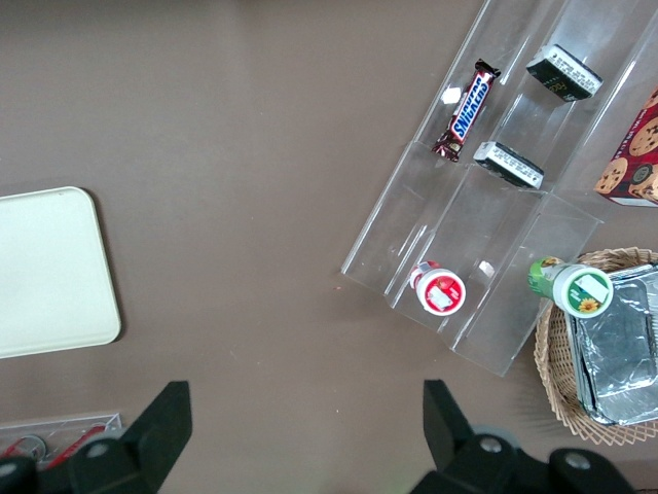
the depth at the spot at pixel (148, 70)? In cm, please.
It's roughly 58.8 centimetres from the lens.
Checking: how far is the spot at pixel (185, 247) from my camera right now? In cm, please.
Estimated at 62.1 centimetres.
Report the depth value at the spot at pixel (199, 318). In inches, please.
Somewhere near 25.0 inches.
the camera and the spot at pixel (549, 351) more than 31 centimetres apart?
Yes.
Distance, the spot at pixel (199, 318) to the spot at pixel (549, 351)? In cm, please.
53.1 centimetres
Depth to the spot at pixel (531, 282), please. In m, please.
The spot at pixel (531, 282) sits about 0.485 metres away.
